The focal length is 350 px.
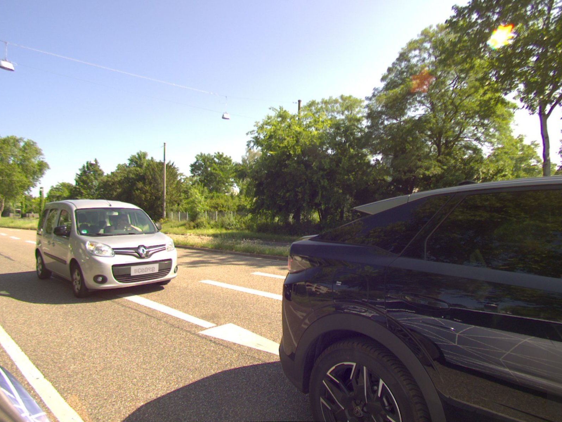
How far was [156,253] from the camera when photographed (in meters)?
6.76

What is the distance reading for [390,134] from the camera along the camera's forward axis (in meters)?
17.8

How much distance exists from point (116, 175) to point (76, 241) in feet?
173

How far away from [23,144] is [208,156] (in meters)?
45.9

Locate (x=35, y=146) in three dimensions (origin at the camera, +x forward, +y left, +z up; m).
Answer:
(80.45, 55.60, 14.29)

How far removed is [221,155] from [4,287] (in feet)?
184

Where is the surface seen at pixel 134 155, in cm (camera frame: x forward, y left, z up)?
(5729, 2372, 872)

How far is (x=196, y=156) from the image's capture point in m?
64.1

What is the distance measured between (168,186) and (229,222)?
2070 cm

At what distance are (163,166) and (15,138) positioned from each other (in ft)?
170

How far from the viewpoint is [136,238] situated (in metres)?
6.64

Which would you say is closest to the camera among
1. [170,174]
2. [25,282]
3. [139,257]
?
[139,257]

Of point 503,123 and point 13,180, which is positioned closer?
point 503,123

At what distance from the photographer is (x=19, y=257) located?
500 inches

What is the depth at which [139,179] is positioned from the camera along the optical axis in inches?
2073

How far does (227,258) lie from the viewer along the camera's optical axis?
11.9m

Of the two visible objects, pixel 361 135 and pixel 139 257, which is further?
pixel 361 135

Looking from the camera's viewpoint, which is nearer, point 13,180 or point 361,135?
point 361,135

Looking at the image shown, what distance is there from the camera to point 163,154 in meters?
48.7

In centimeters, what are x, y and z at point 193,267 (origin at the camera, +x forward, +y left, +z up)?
(985, 246, -154)

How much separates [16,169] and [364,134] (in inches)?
3131

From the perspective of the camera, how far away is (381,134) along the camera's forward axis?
18.5 metres

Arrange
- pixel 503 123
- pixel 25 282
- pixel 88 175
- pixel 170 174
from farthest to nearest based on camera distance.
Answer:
1. pixel 88 175
2. pixel 170 174
3. pixel 503 123
4. pixel 25 282
